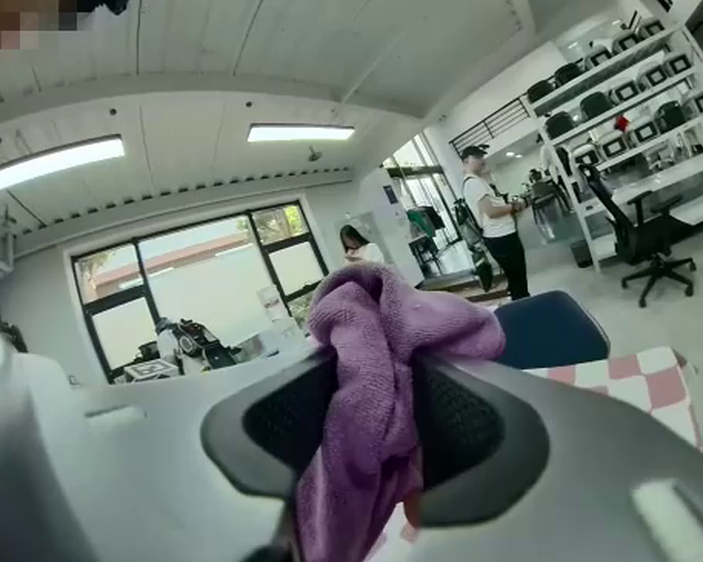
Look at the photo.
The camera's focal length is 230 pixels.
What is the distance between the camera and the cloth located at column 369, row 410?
89 mm.
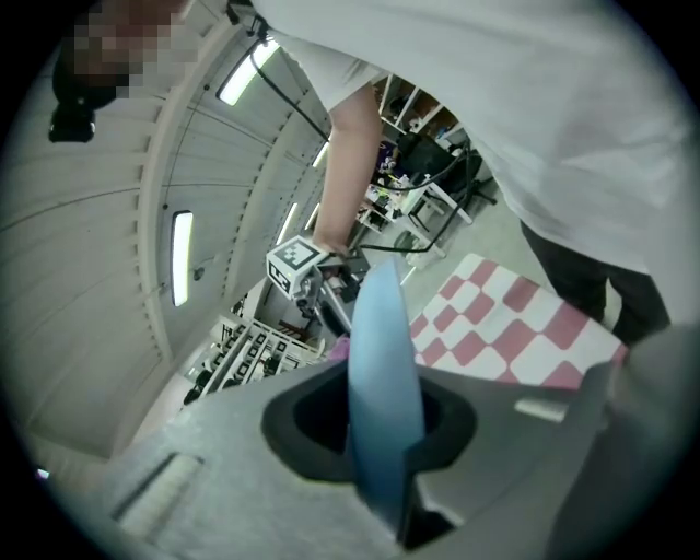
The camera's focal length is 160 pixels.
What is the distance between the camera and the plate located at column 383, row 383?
73 mm.
